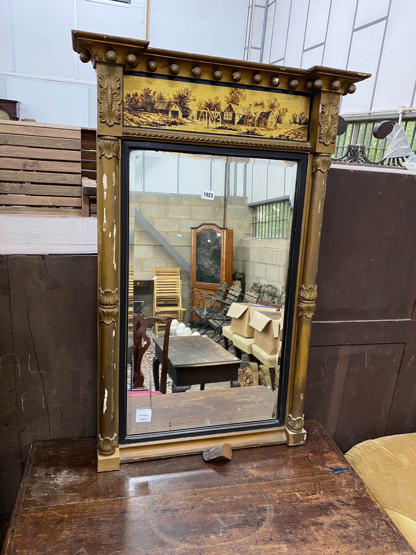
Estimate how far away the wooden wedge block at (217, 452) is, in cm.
115.4
